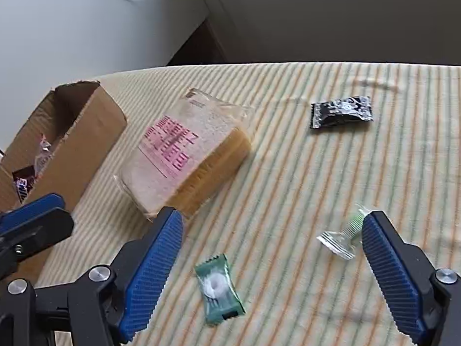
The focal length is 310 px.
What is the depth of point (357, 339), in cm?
14.0
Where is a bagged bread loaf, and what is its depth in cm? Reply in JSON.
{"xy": [197, 144], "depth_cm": 21.9}
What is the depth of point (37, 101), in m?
0.422
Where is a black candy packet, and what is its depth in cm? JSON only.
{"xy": [351, 109], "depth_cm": 24.1}
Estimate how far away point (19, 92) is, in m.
0.387
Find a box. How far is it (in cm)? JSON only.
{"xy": [82, 122], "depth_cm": 28.5}
